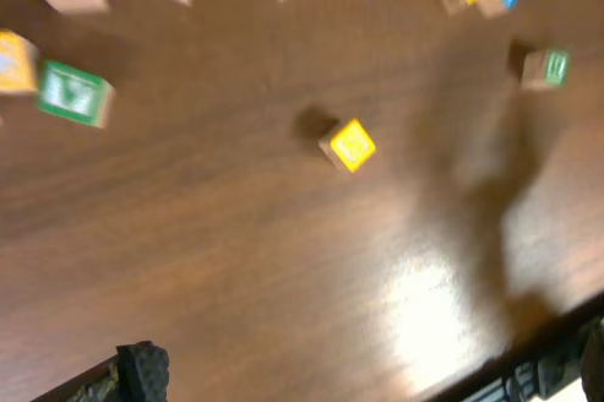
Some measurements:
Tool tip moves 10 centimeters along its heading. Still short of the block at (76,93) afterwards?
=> yes
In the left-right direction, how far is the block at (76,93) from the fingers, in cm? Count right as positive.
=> -17.4
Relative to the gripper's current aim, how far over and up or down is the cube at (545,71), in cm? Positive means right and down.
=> [+18.6, -3.2]
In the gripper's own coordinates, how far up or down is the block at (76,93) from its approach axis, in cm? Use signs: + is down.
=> -3.6
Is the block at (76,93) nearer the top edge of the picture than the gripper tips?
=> yes
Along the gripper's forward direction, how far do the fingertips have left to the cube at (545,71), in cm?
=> 35.6
